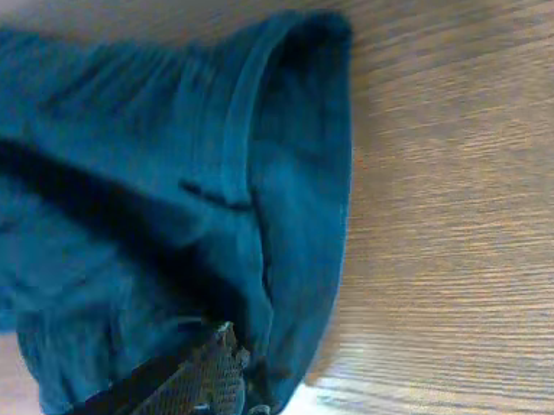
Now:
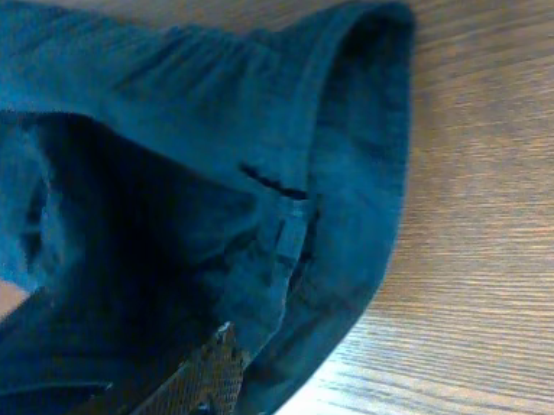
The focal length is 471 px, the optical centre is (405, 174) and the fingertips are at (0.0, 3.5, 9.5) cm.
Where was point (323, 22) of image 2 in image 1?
[256, 34]
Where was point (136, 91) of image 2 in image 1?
[64, 111]
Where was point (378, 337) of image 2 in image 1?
[330, 344]
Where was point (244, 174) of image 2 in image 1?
[186, 190]
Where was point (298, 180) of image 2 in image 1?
[241, 195]
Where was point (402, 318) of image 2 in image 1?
[352, 323]
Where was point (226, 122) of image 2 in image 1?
[161, 138]
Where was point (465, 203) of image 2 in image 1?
[403, 205]
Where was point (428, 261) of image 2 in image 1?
[373, 264]
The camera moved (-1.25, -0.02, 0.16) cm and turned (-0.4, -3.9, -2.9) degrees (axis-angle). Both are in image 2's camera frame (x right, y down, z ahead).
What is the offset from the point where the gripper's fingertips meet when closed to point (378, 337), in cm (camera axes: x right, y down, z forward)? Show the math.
In image 1: (330, 344)
Lens distortion: small
With the camera's turn undone = (330, 344) rotated by (0.4, 3.9, 2.9) degrees = (354, 336)
Disparity in x = 354 - 378 = -24 px
Pixels from centre = 354 - 405 = -51 px
Depth = (focal length · move right - pixels from centre · move ahead) / disparity = (471 · (-1.25) - (-51) · 0.16) / (-24) = (-588.75 - (-8.16)) / (-24) = -580.59 / (-24) = 24.2 cm
Right of the camera = (x - centre x) · depth / focal length = (378 - 405) · 24.2 / 471 = -1.4 cm
Down from the camera = (y - centre y) · depth / focal length = (337 - 174) · 24.2 / 471 = 8.4 cm
Offset = (right, down, depth) - fingertips = (-1.4, 8.4, 24.2) - (0.0, 3.5, 9.5) = (-1.4, 4.9, 14.7) cm
Is that point where the fingertips would close? no
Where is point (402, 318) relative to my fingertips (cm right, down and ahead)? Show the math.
In image 1: (352, 323)
Lens distortion: small
With the camera's turn undone = (352, 323) rotated by (0.4, 3.9, 2.9) degrees = (377, 316)
Disparity in x = 377 - 402 = -25 px
Pixels from centre = 377 - 405 = -28 px
Depth = (focal length · move right - pixels from centre · move ahead) / disparity = (471 · (-1.25) - (-28) · 0.16) / (-25) = (-588.75 - (-4.48)) / (-25) = -584.27 / (-25) = 23.4 cm
Right of the camera = (x - centre x) · depth / focal length = (402 - 405) · 23.4 / 471 = -0.1 cm
Down from the camera = (y - centre y) · depth / focal length = (318 - 174) · 23.4 / 471 = 7.2 cm
Offset = (right, down, depth) - fingertips = (-0.1, 7.2, 23.4) - (0.0, 3.5, 9.5) = (-0.1, 3.7, 13.9) cm
Is that point where the fingertips would close? no
